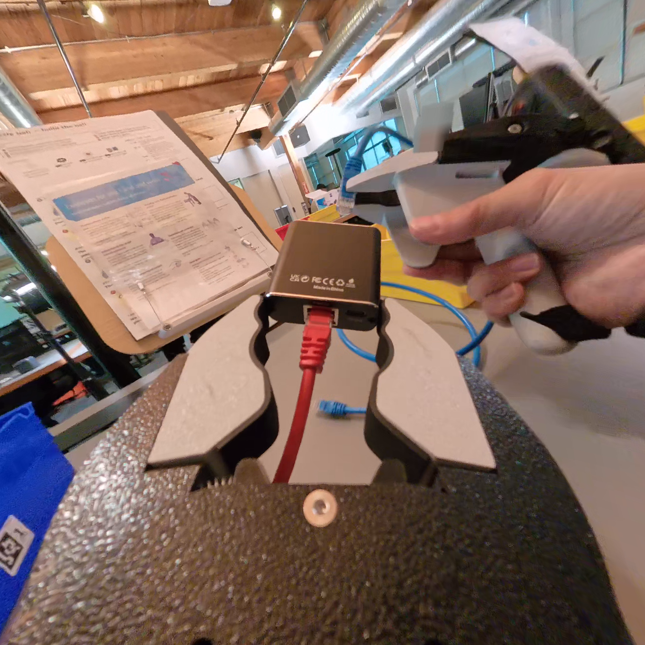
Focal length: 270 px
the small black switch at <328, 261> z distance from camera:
13.2 centimetres
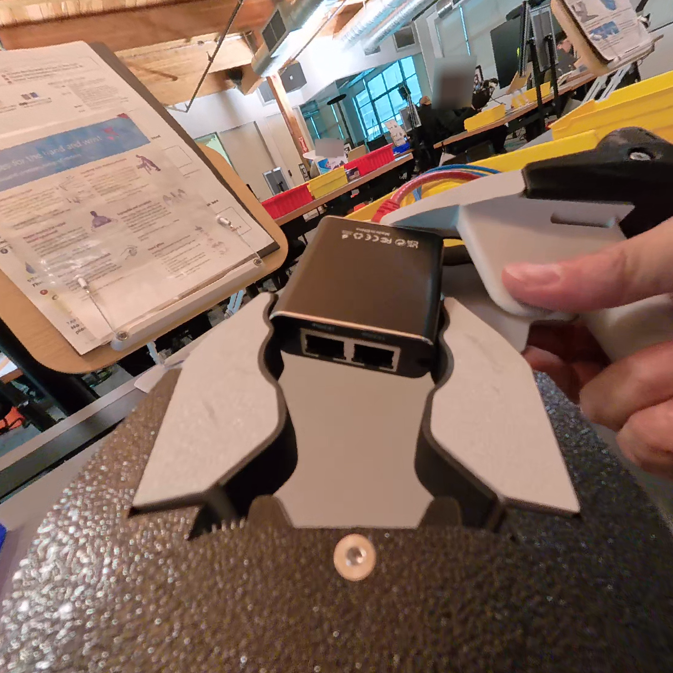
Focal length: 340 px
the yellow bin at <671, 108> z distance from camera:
42.7 centimetres
